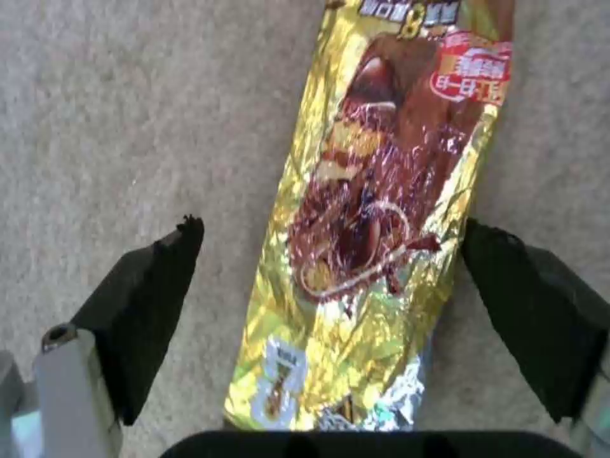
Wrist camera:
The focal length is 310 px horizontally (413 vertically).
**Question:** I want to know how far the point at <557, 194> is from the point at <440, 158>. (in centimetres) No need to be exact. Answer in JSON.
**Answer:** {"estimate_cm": 4}

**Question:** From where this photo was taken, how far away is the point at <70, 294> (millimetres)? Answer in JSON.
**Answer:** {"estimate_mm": 185}

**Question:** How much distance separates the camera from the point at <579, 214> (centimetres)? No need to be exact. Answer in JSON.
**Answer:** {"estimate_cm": 11}

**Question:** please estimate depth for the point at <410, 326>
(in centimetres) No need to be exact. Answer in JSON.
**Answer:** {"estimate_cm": 12}

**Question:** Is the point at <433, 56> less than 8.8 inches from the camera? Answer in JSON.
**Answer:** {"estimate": true}

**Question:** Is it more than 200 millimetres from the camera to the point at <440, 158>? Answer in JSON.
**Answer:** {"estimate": false}

